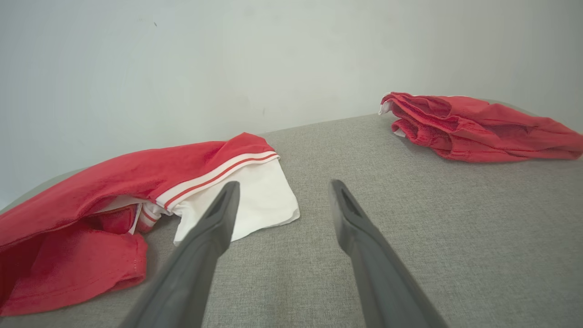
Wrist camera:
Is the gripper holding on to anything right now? No, its two fingers are open with nothing between them but the surface in view.
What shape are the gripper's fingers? They are long and narrow with rounded tips.
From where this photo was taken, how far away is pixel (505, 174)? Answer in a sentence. Pixel (505, 174) has a depth from the camera of 8.5 inches.
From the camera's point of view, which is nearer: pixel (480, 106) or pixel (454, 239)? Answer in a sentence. Out of pixel (480, 106) and pixel (454, 239), closest to the camera is pixel (454, 239).
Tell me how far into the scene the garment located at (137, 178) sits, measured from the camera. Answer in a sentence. The image puts the garment located at (137, 178) at a depth of 8.7 inches.
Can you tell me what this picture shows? Two open gripper fingers point toward a gray surface with a red and white piece of fabric on the left and a folded red piece of fabric on the right, in front of a plain pale wall.
